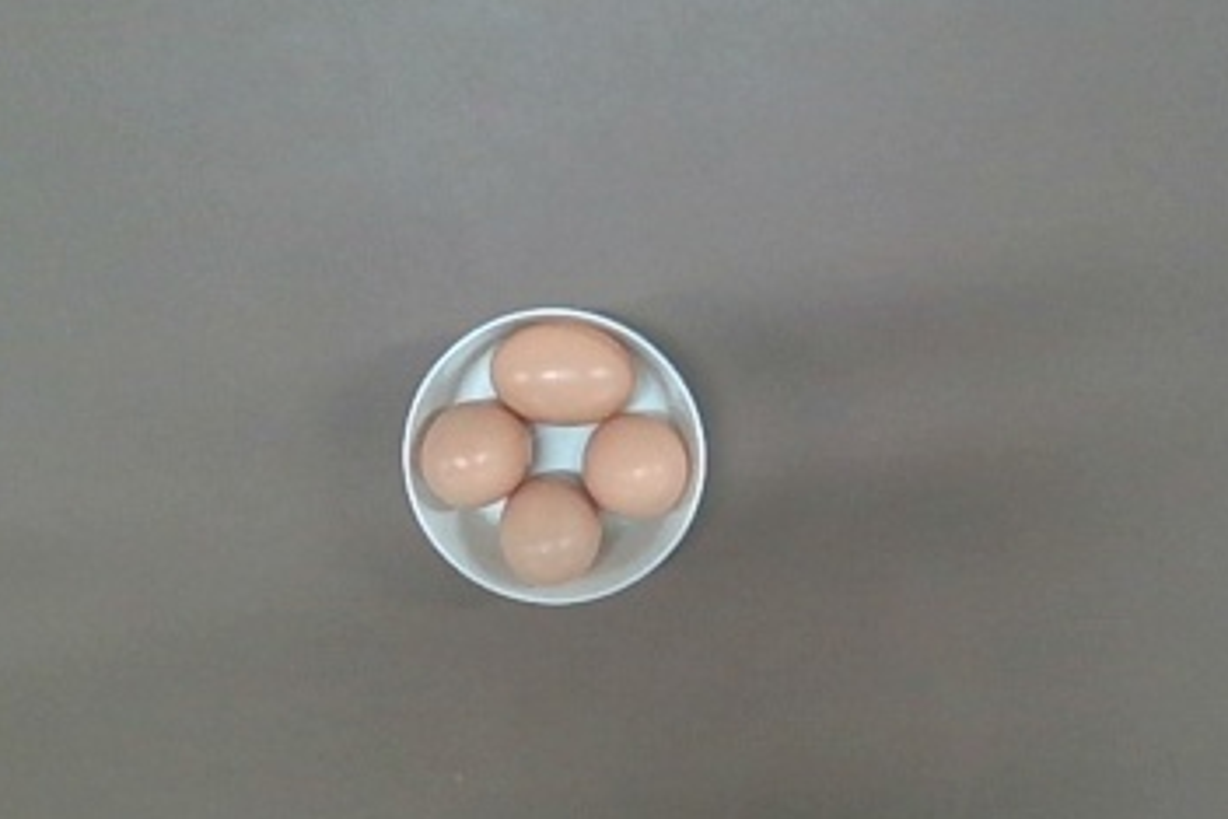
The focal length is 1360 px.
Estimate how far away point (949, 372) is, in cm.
56.8
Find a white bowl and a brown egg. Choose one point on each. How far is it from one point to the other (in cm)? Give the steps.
White bowl: pixel (467, 533), depth ~ 54.8 cm
Brown egg: pixel (551, 533), depth ~ 52.8 cm
Difference across the image ~ 3.5 cm
Depth difference = 54.8 - 52.8 = 2.0 cm
Distance = sqrt(difference across the image**2 + depth difference**2) = sqrt(3.5**2 + 2.0**2) = 4.0 cm
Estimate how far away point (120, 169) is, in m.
0.559
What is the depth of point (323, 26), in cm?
54.7
